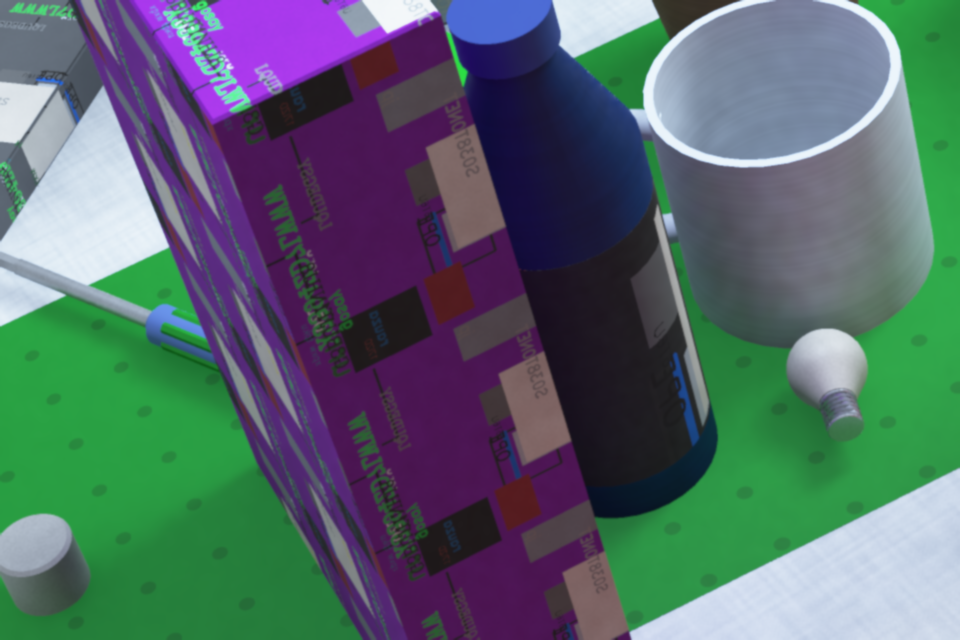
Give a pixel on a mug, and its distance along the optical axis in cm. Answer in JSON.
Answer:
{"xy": [801, 210], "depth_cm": 100.8}

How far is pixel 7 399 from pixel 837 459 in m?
0.29

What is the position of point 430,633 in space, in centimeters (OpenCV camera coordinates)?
(-1.3, 8.4, 87.7)

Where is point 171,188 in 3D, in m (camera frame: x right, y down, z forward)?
(-0.085, -0.036, 0.908)

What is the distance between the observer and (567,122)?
922 mm

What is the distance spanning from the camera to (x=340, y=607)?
101.6cm

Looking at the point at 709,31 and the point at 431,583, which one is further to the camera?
the point at 709,31

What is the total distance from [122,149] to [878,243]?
12.23 inches

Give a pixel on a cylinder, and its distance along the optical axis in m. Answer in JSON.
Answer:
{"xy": [42, 565], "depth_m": 1.028}

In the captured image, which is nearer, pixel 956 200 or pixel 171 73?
pixel 171 73

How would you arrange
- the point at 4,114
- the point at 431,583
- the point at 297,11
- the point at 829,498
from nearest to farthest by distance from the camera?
the point at 297,11 → the point at 431,583 → the point at 829,498 → the point at 4,114

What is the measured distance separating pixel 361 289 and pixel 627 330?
0.18 m

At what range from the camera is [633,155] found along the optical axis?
938mm

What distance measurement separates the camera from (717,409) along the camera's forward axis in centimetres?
104.0

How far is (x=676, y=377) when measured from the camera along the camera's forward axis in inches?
38.96

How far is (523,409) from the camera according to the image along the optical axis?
0.84 m

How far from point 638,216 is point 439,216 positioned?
163 millimetres

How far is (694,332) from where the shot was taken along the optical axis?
1.07 m

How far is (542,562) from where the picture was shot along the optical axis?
34.62 inches
